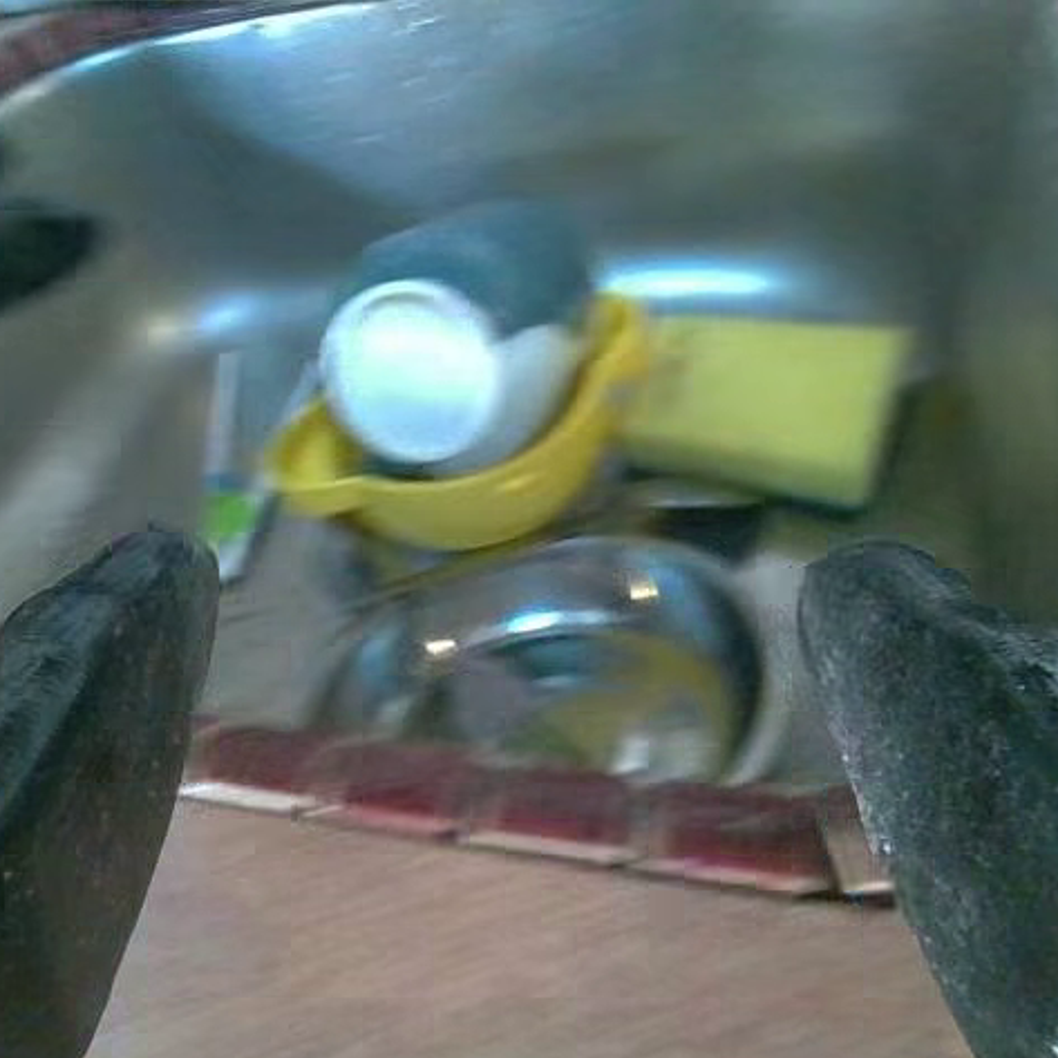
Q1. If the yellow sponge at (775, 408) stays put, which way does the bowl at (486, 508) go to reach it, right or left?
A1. right

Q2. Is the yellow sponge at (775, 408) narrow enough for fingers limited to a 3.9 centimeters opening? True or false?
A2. false

